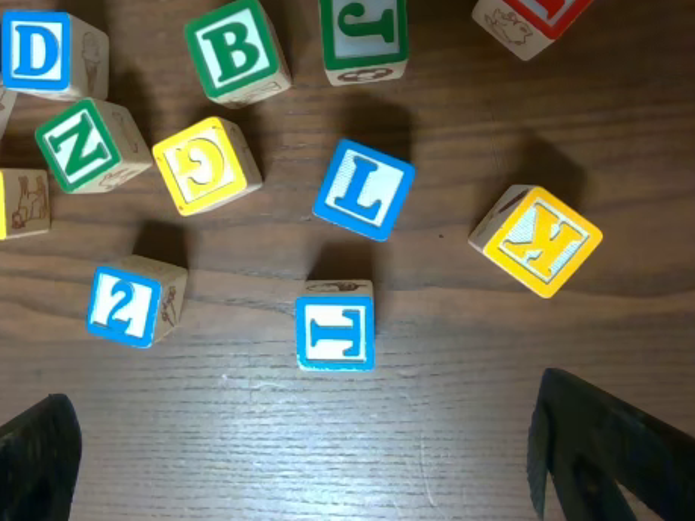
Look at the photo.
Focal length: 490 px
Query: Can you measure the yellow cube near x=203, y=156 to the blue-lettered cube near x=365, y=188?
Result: ~6.3 cm
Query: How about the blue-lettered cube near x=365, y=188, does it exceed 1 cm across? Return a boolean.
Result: true
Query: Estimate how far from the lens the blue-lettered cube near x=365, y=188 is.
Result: ~18.1 cm
